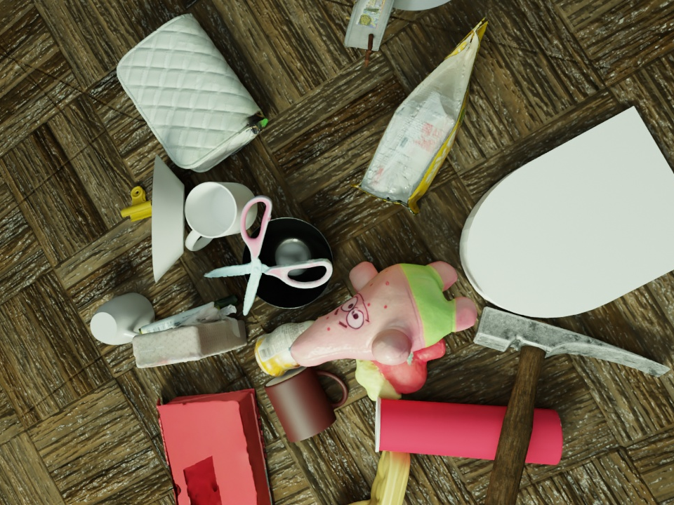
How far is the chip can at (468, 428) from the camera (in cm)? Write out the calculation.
Edges: (374, 425), (563, 438)
Real size across the view ≈ 24.0 cm
Size in the image = √((563 - 374)² + (438 - 425)²) = 189 px
Focal length ≈ 640 px
Distance = focal length × real size / size in the image = 640 × 24.0 / 189 = 81.3 cm
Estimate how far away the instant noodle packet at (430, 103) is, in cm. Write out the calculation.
Edges: (484, 18), (390, 201)
Real size across the view ≈ 24.3 cm
Size in the image = √((484 - 390)² + (201 - 18)²) = 206 px
Distance = focal length × real size / size in the image = 640 × 24.3 / 206 = 75.5 cm
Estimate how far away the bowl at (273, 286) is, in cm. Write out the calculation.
Edges: (242, 259), (333, 259)
Real size across the view ≈ 12.6 cm
Size in the image = 333 - 242 = 91 px
Distance = focal length × real size / size in the image = 640 × 12.6 / 91 = 88.6 cm
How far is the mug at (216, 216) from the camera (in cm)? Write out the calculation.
Edges: (184, 215), (256, 215)
Real size across the view ≈ 10.0 cm
Size in the image = 256 - 184 = 72 px
Distance = focal length × real size / size in the image = 640 × 10.0 / 72 = 88.9 cm
